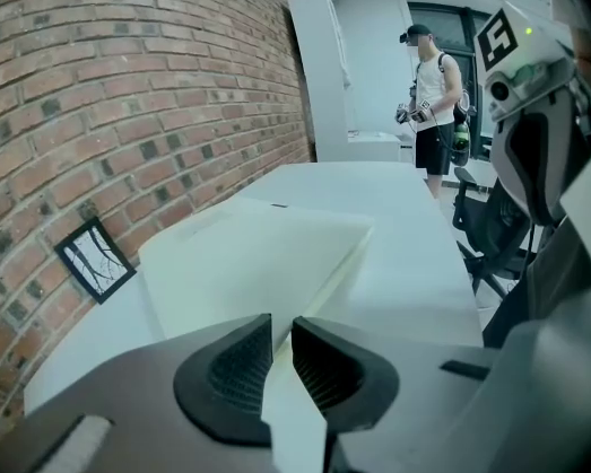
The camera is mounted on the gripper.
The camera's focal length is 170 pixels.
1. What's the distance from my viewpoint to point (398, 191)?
421 mm.
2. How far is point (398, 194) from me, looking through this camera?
405 mm.
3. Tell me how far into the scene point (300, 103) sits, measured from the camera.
1036 mm.
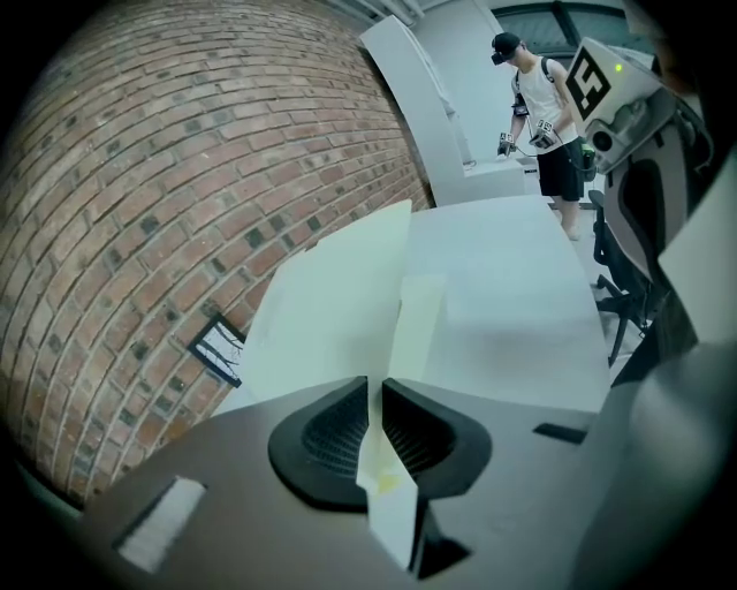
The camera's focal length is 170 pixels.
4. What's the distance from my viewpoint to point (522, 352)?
163 mm.
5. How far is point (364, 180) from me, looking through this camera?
674 mm.
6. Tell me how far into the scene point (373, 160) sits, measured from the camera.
711 mm.
